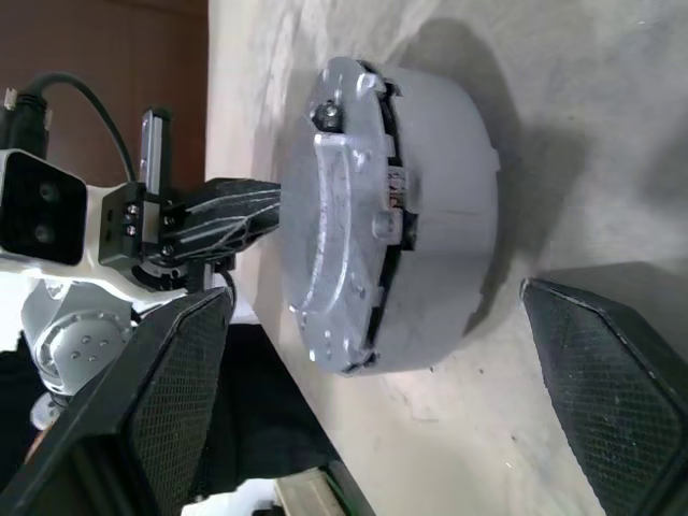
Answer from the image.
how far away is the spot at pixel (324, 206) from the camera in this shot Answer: 0.097 meters
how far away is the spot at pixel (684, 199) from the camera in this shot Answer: 0.073 meters
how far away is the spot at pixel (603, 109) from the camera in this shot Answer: 0.083 meters
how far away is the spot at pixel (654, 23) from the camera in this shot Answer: 0.075 meters
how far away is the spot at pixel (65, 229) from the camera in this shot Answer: 0.176 meters
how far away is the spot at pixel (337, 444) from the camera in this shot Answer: 0.206 meters
